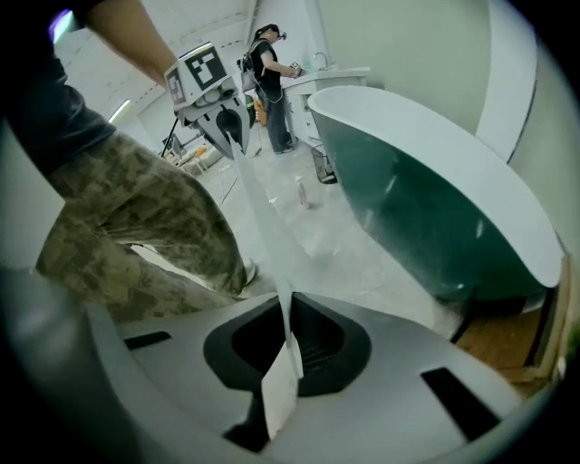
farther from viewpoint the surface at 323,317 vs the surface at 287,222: The surface at 287,222.
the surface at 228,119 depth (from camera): 20.4 centimeters.
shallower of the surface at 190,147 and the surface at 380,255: The surface at 380,255.
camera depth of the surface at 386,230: 55.8 centimeters.
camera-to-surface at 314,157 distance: 102.4 centimeters.
